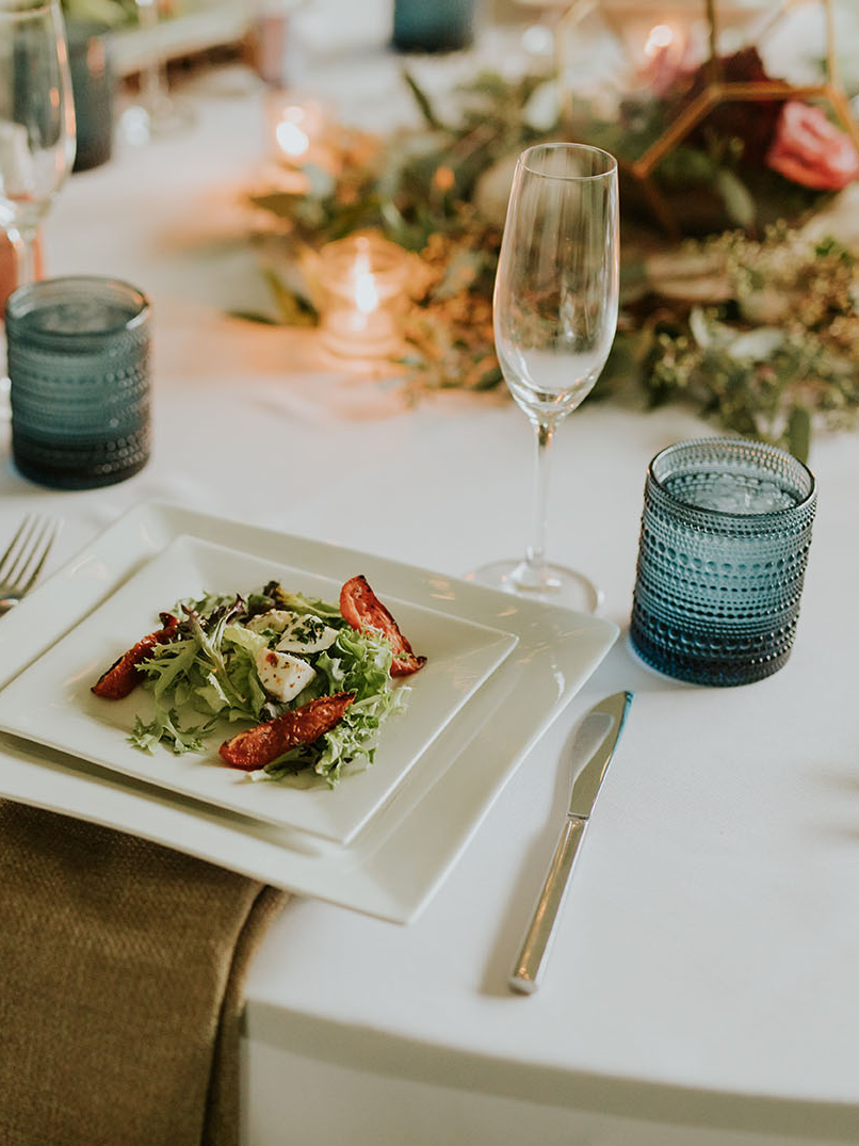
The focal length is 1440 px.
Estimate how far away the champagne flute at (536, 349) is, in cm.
88.7
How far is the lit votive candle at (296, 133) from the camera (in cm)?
178.0
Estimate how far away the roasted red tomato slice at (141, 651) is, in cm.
86.2
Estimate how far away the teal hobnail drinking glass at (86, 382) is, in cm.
115.2
